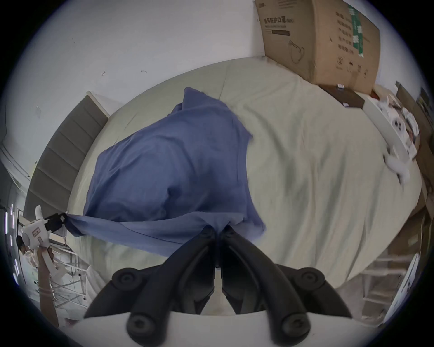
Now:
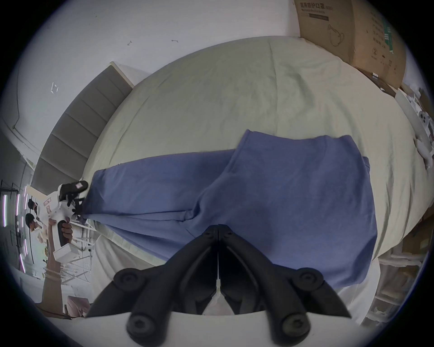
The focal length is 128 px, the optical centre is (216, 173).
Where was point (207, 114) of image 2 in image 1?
[154, 175]
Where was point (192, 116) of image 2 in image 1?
[144, 176]
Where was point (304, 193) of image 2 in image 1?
hidden
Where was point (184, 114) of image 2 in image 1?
[139, 172]
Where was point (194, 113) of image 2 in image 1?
[146, 173]
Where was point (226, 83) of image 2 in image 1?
[173, 137]
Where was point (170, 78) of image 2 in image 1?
[135, 119]
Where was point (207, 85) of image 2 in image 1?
[159, 138]
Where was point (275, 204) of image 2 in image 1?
hidden
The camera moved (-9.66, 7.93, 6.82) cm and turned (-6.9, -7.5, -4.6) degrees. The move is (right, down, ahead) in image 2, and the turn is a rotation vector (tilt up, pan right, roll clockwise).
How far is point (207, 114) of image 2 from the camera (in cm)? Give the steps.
Same point in image 1: (154, 175)
Lens distortion: too large to triangulate
Estimated depth ≈ 24.6 cm
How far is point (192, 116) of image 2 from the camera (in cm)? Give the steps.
Same point in image 1: (144, 176)
Lens distortion: too large to triangulate
Estimated depth ≈ 26.0 cm
